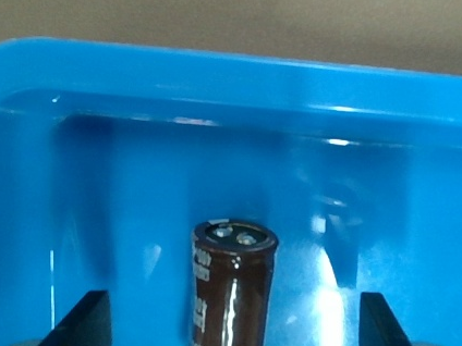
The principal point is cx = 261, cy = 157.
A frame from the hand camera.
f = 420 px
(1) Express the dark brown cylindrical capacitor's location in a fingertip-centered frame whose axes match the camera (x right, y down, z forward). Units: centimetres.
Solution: [0.1, -3.3, -3.0]
